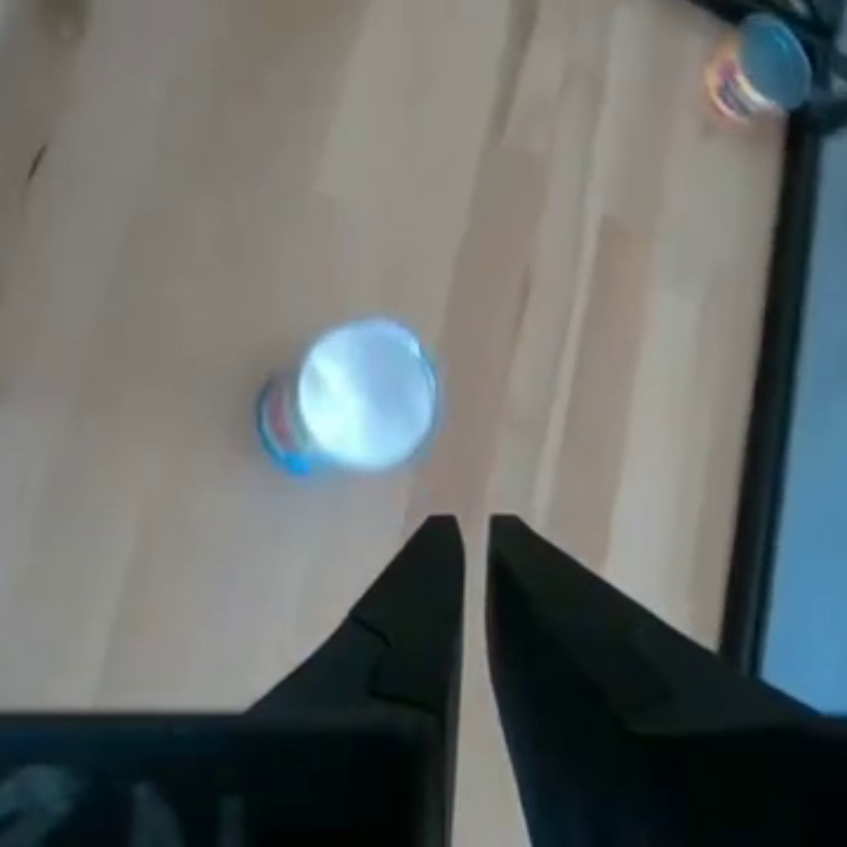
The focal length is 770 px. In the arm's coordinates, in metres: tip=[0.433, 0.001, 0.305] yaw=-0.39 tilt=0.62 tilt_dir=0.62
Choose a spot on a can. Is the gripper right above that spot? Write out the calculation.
Can: pixel (347, 408)
Spot straight below the gripper: (198, 536)
Error right in the picture ≈ 0.050 m
Error up in the picture ≈ 0.056 m
Picture right, in the arm's axes = (cos(yaw), sin(yaw)) = (cos(-0.39), sin(-0.39)) = (0.925, -0.380)
Picture up, in the arm's axes = (-sin(yaw), cos(yaw)) = (0.380, 0.925)
Move = error right * picture right + error up * picture up = 0.050 * (0.925, -0.380) + 0.056 * (0.380, 0.925) = (0.068, 0.033) m
Goal = tip + move = (0.433, 0.001) + (0.068, 0.033) = (0.501, 0.034) m
Distance to move = sqrt(0.068^2 + 0.033^2) = 0.076 m
Lined up (within 0.02 m)? 0.076 >= 0.02, so no
